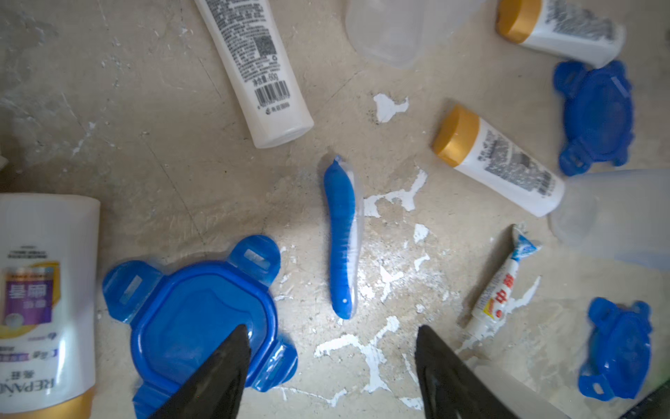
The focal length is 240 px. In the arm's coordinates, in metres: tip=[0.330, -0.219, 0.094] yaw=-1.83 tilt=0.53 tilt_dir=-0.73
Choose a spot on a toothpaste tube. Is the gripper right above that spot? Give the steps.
Toothpaste tube: pixel (489, 310)
Spot straight below the gripper: (304, 280)
Offset right in the image ≈ 0.153 m
Offset up in the image ≈ -0.031 m
Image right, in the arm's axes = (cos(yaw), sin(yaw)) = (cos(-1.83), sin(-1.83)) = (-0.256, -0.967)
Image up, in the arm's axes = (-sin(yaw), cos(yaw)) = (0.967, -0.256)
Move = offset right × image right + offset up × image up = 0.153 × (-0.256, -0.967) + (-0.031) × (0.967, -0.256) = (-0.069, -0.140) m
New position = tip + move = (0.330, -0.219) + (-0.069, -0.140) = (0.261, -0.359) m
Length of the move = √((-0.069)² + (-0.140)²) = 0.156 m
Lined up (within 0.02 m)? 0.156 ≥ 0.02, so no
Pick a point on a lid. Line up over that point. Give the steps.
Lid: pixel (596, 90)
Spot straight below the gripper: (304, 280)
Offset right in the image ≈ 0.285 m
Offset up in the image ≈ 0.156 m
Image right, in the arm's axes = (cos(yaw), sin(yaw)) = (cos(-1.83), sin(-1.83)) = (-0.256, -0.967)
Image up, in the arm's axes = (-sin(yaw), cos(yaw)) = (0.967, -0.256)
Move = offset right × image right + offset up × image up = 0.285 × (-0.256, -0.967) + 0.156 × (0.967, -0.256) = (0.078, -0.316) m
New position = tip + move = (0.330, -0.219) + (0.078, -0.316) = (0.408, -0.535) m
Length of the move = √(0.078² + (-0.316)²) = 0.325 m
Lined up already (within 0.02 m)? 0.325 ≥ 0.02, so no
